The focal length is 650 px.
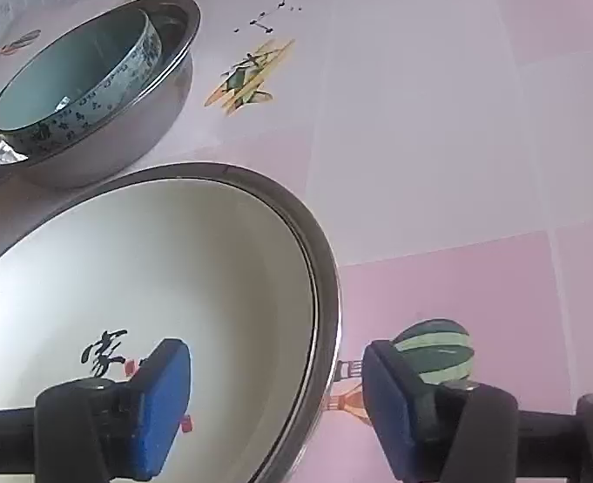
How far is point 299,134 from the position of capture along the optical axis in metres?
0.324

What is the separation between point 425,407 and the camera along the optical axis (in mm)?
94

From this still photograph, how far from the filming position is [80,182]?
14.26 inches

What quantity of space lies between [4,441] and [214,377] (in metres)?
0.154

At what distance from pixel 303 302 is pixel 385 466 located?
58 millimetres

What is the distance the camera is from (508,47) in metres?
0.307

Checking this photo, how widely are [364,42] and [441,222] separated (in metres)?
0.154

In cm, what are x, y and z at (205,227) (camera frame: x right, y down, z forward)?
(-3.6, -0.6, 26.0)

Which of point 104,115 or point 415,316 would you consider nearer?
point 415,316

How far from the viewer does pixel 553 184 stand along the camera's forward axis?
239 millimetres

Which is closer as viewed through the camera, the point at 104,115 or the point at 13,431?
the point at 13,431

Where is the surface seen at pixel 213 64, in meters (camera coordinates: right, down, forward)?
(-0.054, -0.115, 0.414)

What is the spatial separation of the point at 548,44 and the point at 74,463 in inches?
11.67

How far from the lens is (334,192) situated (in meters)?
0.287

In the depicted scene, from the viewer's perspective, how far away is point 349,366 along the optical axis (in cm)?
22.4

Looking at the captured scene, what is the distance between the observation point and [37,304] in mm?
280

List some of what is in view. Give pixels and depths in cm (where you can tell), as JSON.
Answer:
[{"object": "white plate", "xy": [107, 263], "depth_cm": 28.2}, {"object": "steel basin", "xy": [124, 141], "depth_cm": 34.5}, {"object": "teal bowl", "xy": [64, 89]}]
